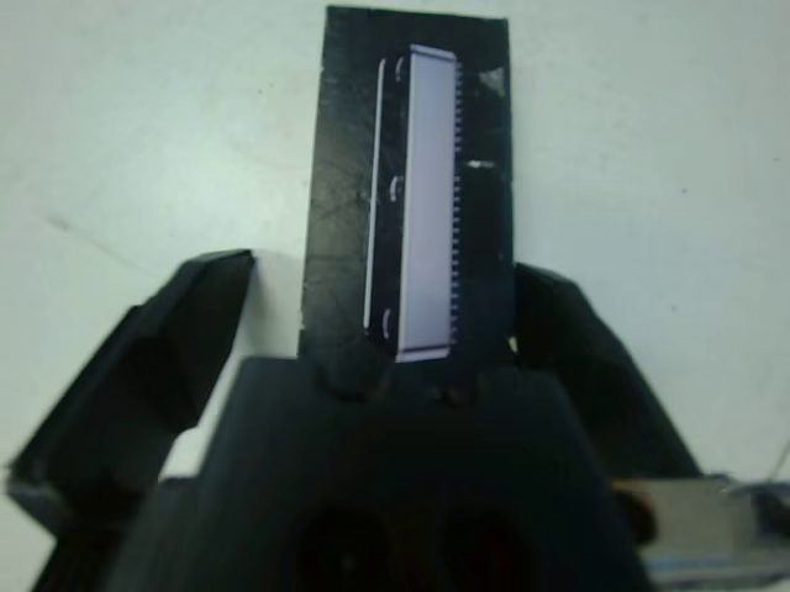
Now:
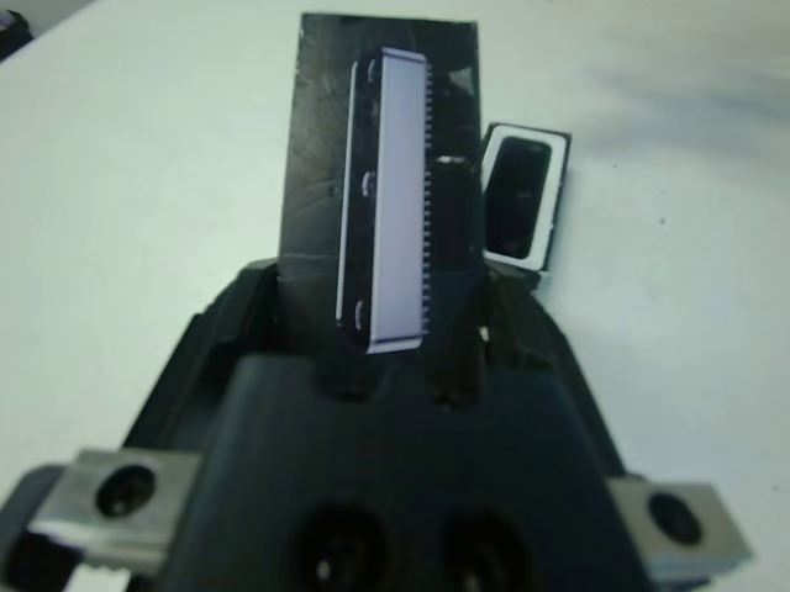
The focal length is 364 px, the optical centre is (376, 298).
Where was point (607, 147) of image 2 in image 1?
out of view
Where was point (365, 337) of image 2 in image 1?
moved
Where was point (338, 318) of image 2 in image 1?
moved
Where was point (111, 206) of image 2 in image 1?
out of view
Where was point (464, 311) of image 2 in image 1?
moved
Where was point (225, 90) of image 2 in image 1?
out of view
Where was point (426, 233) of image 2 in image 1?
moved
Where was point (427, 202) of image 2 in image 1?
moved
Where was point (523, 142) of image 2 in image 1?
out of view
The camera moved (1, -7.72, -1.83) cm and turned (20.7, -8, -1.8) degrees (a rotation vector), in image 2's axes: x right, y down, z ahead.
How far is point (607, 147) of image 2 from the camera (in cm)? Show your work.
Match in image 1: out of view, so can't triangulate
Depth ≈ 24.1 cm
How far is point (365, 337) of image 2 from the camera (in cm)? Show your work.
Match in image 1: it moved, so can't triangulate
Depth ≈ 9.6 cm
